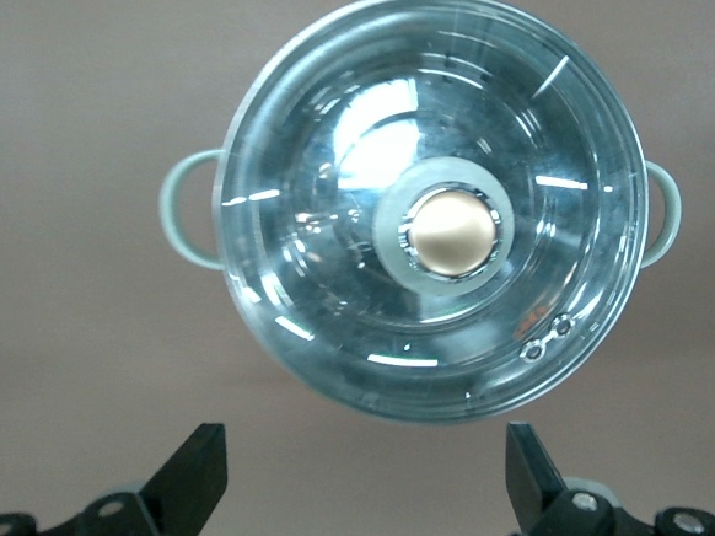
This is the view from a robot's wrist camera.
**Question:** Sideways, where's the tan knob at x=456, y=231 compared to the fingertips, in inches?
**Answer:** 1.4 inches to the right

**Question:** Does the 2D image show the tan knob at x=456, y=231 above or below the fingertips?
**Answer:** above

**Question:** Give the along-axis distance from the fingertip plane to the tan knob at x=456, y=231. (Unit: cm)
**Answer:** 5.3 centimeters

